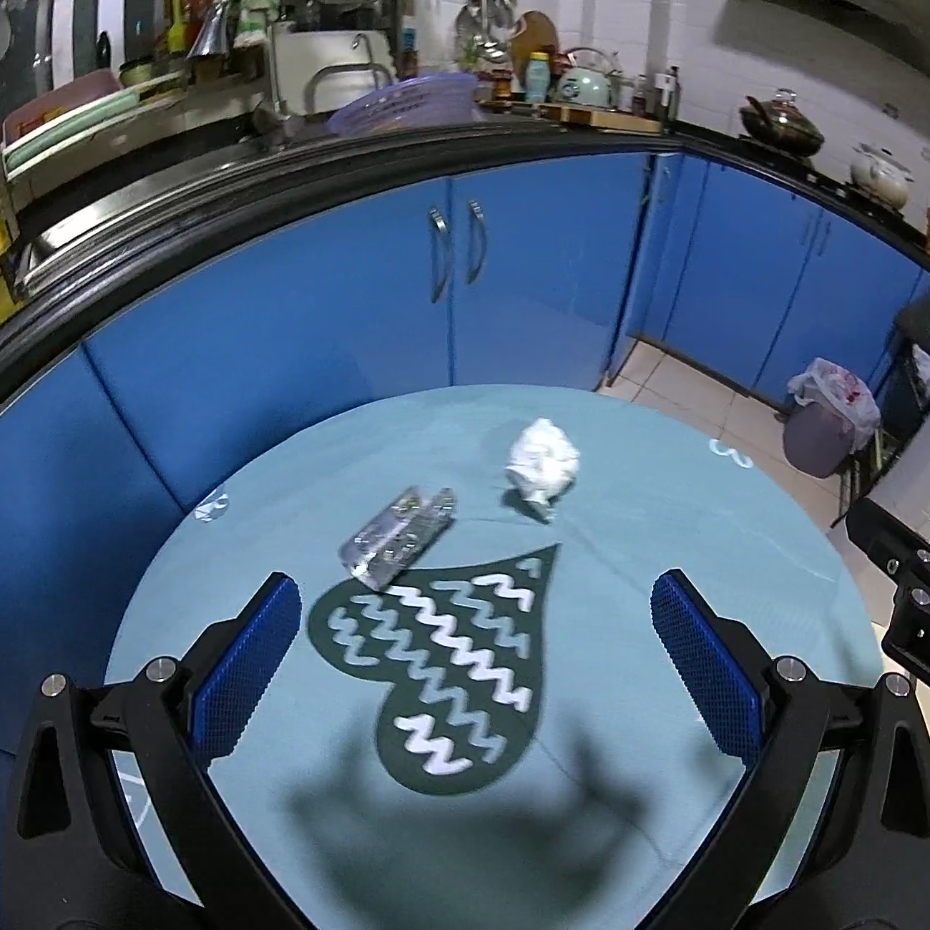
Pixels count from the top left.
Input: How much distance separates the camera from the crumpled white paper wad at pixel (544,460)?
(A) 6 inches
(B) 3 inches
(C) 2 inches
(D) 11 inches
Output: (D) 11 inches
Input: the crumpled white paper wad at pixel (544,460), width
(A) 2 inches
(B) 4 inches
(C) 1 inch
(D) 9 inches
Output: (A) 2 inches
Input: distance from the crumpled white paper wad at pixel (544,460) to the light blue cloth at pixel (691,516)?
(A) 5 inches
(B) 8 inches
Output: (A) 5 inches
